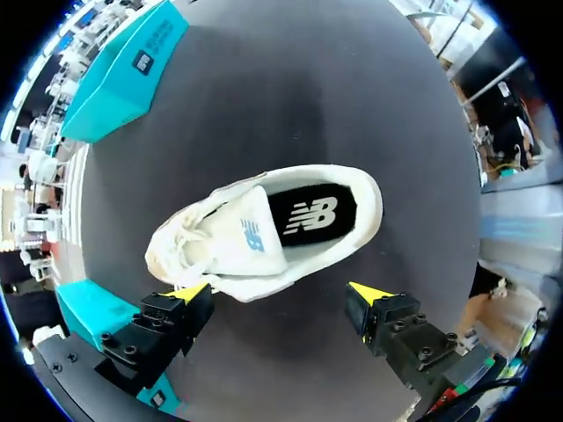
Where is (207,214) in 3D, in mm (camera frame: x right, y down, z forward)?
(-63, -1, 152)

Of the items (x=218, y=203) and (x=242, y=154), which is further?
(x=242, y=154)

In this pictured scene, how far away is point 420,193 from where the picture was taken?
208 mm

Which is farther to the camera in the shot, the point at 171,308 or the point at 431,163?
the point at 431,163

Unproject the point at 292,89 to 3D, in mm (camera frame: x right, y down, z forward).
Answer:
(19, -189, 232)

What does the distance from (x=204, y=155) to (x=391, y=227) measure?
28.0cm

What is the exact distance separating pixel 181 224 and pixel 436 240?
0.330 m

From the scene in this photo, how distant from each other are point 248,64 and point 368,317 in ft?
1.206

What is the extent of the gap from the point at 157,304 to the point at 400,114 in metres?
0.341

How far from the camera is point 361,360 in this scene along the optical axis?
21.4 centimetres

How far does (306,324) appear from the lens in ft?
0.745

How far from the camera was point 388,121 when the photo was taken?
0.702 ft

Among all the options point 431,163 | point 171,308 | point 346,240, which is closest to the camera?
point 171,308

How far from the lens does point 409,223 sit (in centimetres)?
21.1

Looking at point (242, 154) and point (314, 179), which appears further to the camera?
point (242, 154)

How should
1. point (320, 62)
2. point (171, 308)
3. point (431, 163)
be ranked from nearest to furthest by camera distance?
point (171, 308) → point (431, 163) → point (320, 62)

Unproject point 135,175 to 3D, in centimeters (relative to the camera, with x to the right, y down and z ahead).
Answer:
(-27.4, -7.6, 26.8)

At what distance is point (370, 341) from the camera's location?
6.4 centimetres

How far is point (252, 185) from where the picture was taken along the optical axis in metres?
0.142

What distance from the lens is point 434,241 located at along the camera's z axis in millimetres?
204

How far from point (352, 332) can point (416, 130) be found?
0.321m

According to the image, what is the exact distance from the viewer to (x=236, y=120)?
24.2 centimetres

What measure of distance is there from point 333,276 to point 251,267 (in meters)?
0.129
